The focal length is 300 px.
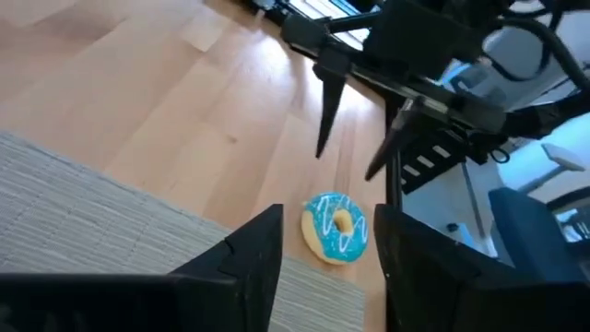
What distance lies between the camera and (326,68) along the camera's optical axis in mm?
225

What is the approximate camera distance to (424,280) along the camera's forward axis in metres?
0.074

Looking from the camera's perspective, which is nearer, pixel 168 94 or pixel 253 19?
pixel 168 94

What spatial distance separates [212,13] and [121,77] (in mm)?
220

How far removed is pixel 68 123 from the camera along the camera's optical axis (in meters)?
0.267

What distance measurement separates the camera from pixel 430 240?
2.98 inches

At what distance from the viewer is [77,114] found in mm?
276

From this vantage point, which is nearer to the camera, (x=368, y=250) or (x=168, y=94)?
(x=168, y=94)

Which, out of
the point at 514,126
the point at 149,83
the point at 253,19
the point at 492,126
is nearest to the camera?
the point at 492,126

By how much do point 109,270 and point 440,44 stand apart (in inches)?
11.23

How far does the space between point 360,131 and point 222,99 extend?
246mm

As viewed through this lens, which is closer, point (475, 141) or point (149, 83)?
point (149, 83)

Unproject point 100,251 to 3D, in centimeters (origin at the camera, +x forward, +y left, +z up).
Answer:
(22.8, 15.2, -6.3)

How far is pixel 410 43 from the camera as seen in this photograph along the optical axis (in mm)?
201

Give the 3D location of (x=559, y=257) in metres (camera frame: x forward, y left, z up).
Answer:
(1.266, -1.121, -0.380)

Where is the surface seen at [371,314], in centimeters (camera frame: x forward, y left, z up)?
(32.6, -8.1, -15.9)

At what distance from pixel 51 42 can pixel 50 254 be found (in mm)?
224

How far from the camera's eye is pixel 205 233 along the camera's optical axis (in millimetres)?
278

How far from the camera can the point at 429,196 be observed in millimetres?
2049

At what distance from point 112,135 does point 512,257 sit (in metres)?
1.461

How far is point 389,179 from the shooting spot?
19.06 inches

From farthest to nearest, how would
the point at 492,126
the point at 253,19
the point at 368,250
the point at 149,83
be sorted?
the point at 253,19, the point at 368,250, the point at 149,83, the point at 492,126

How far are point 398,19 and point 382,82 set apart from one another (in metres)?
0.051
